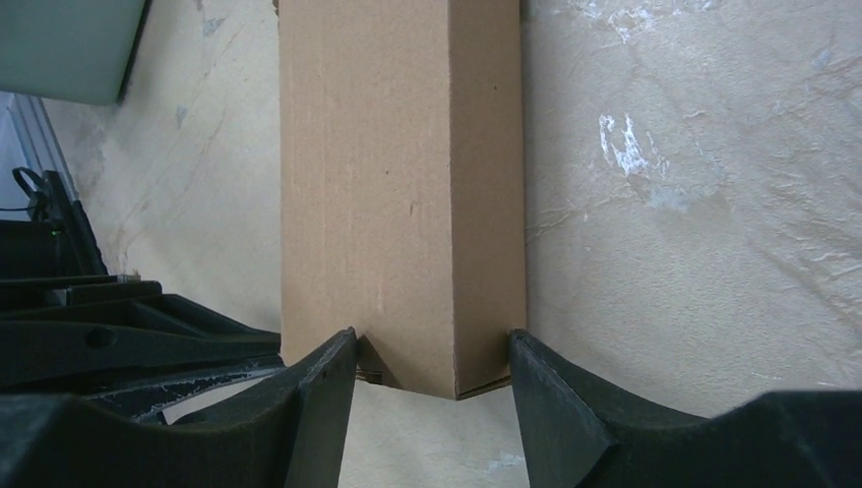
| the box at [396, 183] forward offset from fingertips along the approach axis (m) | 0.03 |
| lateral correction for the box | left |
